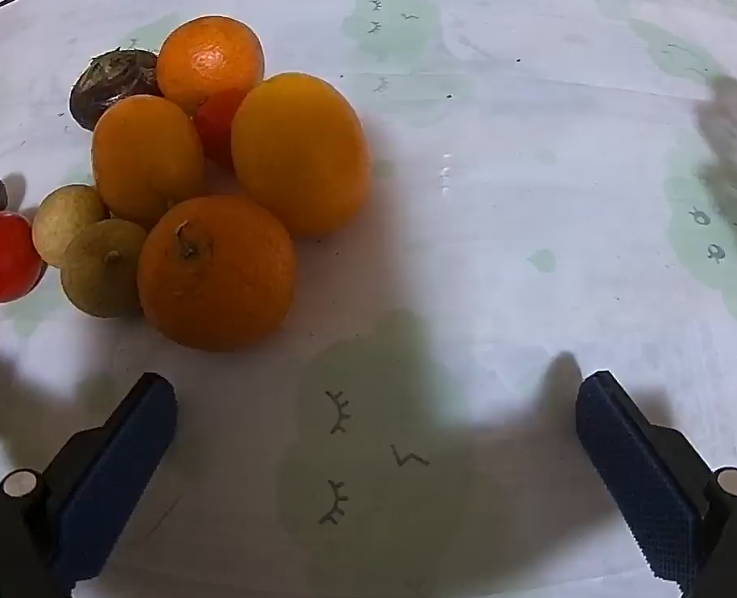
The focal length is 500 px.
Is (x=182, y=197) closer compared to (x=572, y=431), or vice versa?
(x=572, y=431)

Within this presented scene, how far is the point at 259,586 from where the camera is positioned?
0.315 ft

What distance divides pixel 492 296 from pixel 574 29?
16.1 cm

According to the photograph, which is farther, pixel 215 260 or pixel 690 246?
pixel 690 246

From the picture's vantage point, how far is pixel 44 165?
0.536ft

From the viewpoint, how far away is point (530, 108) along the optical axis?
0.550ft

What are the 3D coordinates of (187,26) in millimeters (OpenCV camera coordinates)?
(-65, -95, 147)

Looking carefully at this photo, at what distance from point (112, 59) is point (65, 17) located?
0.144m

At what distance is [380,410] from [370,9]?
7.38 inches

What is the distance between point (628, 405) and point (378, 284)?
0.071 meters

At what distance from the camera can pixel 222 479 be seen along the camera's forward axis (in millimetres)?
109

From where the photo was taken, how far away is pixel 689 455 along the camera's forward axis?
0.073 metres

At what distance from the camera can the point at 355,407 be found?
0.116m

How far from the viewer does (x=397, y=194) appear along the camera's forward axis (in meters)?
0.148

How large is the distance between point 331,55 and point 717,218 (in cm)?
16.4

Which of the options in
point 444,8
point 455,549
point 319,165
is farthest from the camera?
point 444,8

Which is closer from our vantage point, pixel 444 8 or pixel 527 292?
pixel 527 292

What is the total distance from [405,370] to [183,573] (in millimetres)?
74

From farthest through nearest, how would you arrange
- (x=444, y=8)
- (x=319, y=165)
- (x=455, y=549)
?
(x=444, y=8) > (x=319, y=165) > (x=455, y=549)

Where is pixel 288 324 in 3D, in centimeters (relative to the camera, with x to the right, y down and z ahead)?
(-2.1, 0.7, 12.8)

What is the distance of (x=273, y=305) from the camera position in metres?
0.108

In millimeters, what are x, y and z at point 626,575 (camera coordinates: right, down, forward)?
(59, 67, 91)

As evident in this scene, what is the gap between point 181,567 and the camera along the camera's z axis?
9.8 cm
